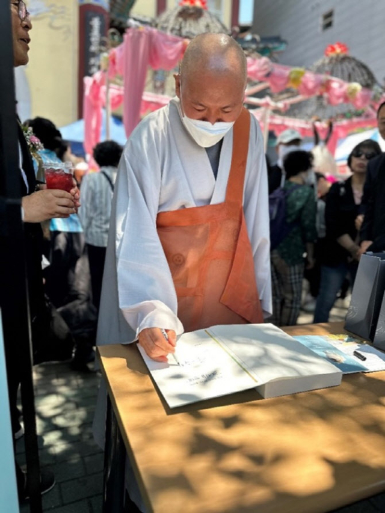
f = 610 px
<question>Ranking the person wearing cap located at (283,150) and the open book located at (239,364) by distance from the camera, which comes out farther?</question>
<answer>person wearing cap</answer>
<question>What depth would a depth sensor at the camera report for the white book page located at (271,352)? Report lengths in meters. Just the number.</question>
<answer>1.53</answer>
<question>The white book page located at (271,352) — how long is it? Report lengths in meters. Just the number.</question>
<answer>0.34</answer>
